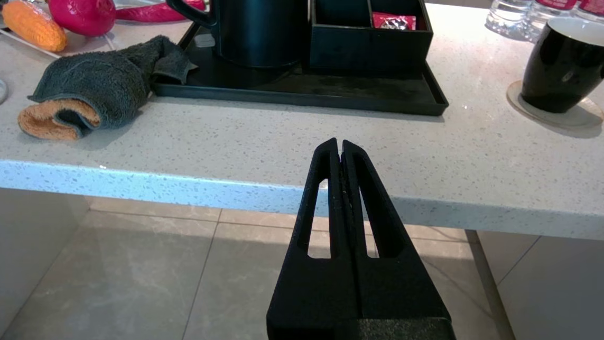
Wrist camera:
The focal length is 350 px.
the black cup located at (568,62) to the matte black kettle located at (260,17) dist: 371mm
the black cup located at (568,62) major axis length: 122mm
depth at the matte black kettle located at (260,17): 426mm
